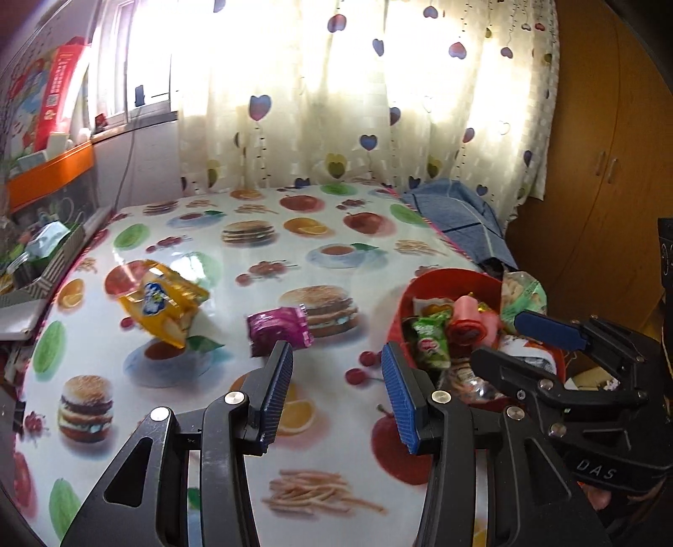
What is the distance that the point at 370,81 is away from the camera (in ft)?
1.634

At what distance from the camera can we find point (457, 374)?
0.664ft

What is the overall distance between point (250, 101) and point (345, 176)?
0.328 metres

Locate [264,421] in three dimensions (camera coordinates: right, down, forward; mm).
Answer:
(-22, 43, 71)

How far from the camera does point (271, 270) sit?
0.352 m

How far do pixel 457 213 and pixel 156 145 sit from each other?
84.6cm

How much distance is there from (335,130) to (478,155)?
52.1cm

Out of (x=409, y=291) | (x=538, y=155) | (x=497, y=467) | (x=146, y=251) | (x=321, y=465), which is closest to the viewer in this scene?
(x=497, y=467)

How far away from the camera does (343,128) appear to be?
0.583 m

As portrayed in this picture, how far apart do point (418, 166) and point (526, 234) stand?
0.550 meters

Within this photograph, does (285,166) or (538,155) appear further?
(538,155)

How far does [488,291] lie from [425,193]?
51.9 centimetres

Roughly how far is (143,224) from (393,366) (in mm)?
554

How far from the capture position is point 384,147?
2.030 feet

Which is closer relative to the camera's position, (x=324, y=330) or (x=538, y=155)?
(x=324, y=330)

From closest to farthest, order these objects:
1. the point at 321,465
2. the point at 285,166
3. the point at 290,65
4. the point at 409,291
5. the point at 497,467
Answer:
1. the point at 497,467
2. the point at 321,465
3. the point at 409,291
4. the point at 290,65
5. the point at 285,166

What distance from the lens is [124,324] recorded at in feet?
0.792

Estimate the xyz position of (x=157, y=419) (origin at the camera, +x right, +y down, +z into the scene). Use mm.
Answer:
(-56, 43, 59)

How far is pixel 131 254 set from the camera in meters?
0.343

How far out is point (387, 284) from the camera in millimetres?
354

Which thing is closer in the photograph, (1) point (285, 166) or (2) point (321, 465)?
(2) point (321, 465)

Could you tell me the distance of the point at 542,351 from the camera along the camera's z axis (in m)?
0.189

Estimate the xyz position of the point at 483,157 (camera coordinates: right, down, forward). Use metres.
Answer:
(0.521, -0.438, 0.717)
